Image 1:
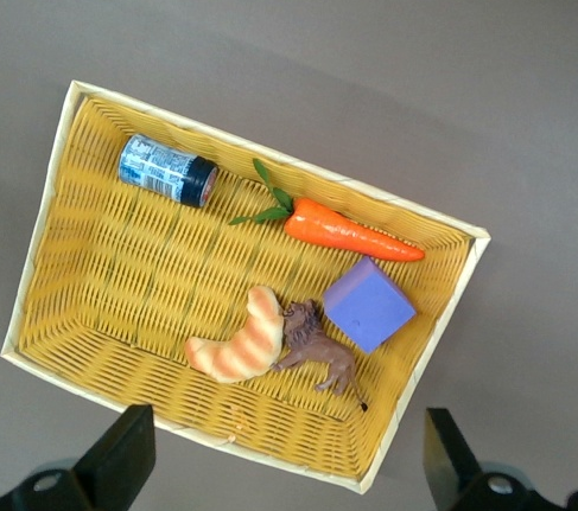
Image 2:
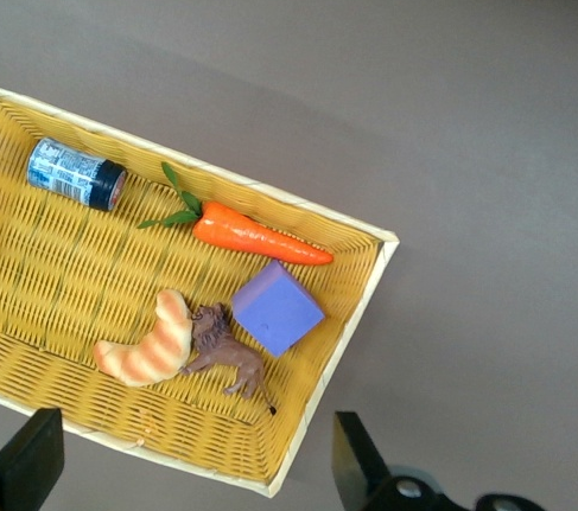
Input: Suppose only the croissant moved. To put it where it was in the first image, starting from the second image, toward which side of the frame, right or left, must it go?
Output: right
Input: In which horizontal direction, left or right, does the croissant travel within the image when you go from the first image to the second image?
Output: left
